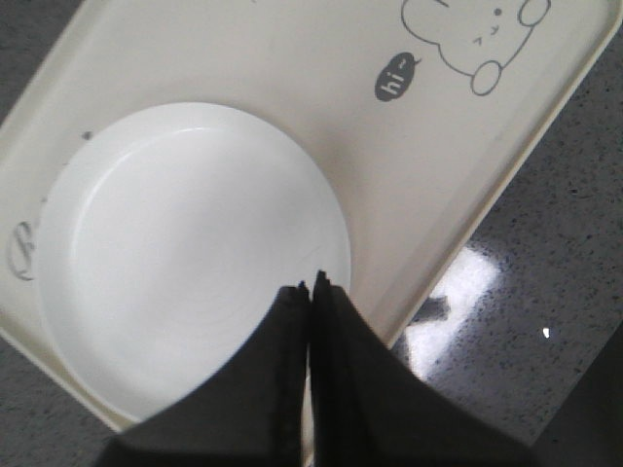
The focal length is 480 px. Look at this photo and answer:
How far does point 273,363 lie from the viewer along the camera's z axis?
0.268 feet

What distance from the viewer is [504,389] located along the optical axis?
259mm

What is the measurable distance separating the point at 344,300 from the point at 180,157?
0.202 m

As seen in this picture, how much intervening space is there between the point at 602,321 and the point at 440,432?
240 mm

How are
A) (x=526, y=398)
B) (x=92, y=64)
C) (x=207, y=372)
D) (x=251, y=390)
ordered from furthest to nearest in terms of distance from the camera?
(x=92, y=64) → (x=207, y=372) → (x=526, y=398) → (x=251, y=390)

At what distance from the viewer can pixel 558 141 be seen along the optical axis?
0.267 m

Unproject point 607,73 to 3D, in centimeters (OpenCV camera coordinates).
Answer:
(16.4, -7.7, 26.7)

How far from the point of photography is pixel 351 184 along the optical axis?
277 mm

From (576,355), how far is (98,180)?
287mm

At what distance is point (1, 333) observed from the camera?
29.3 cm

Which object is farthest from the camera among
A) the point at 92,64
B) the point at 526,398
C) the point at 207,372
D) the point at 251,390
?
the point at 92,64

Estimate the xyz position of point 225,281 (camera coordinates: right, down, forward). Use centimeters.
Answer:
(-5.1, 4.1, 27.9)

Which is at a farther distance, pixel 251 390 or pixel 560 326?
pixel 560 326

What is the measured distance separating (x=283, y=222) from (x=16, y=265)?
169mm

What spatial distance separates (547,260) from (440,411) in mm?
224

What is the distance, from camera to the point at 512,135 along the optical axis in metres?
0.269

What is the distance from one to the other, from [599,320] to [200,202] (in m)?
0.230

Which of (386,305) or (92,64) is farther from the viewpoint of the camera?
(92,64)

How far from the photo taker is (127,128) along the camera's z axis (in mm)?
276

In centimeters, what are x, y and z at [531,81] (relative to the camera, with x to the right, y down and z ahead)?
(12.3, -7.4, 27.1)

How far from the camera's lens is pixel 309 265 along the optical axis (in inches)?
10.78

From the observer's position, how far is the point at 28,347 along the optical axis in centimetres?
29.1

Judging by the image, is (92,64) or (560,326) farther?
(92,64)
